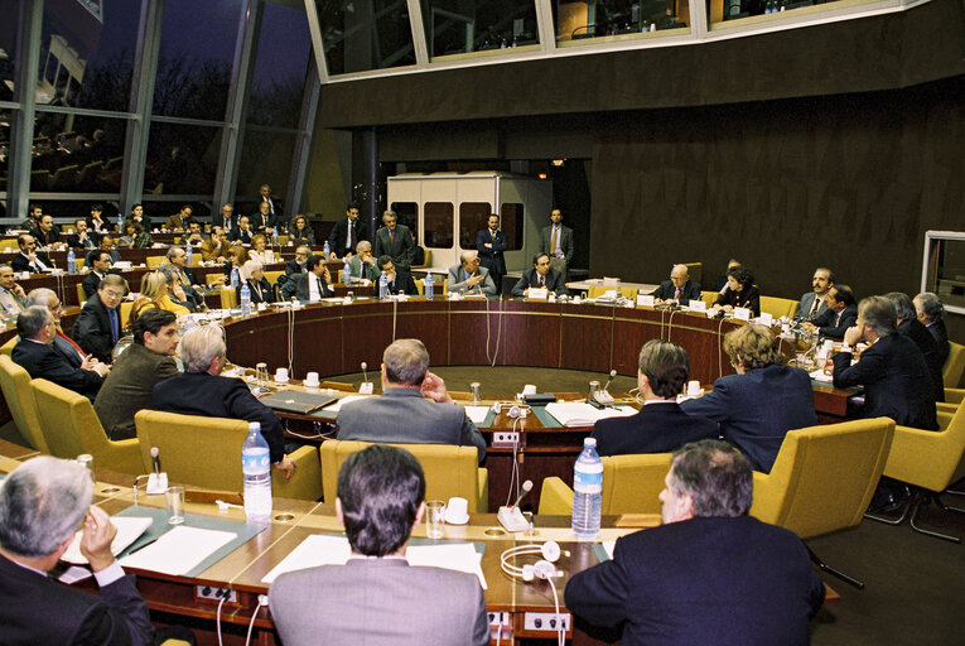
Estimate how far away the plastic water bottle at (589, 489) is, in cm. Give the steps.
Endpoints: (590, 437), (586, 540)
True size ≈ 32.7 cm
Size in the image = √((590 - 586)² + (540 - 437)²) = 103 px
Focal length ≈ 740 px
Depth = focal length × true size / size in the image = 740 × 32.7 / 103 = 234.9 cm
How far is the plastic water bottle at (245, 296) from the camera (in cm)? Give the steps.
Endpoints: (244, 282), (247, 315)
True size ≈ 30.1 cm
Size in the image = √((247 - 244)² + (315 - 282)²) = 33 px
Depth = focal length × true size / size in the image = 740 × 30.1 / 33 = 675.0 cm
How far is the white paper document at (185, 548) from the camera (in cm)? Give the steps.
Endpoints: (120, 563), (236, 535)
True size ≈ 35.0 cm
Size in the image = √((236 - 120)² + (563 - 535)²) = 119 px
Depth = focal length × true size / size in the image = 740 × 35.0 / 119 = 217.6 cm
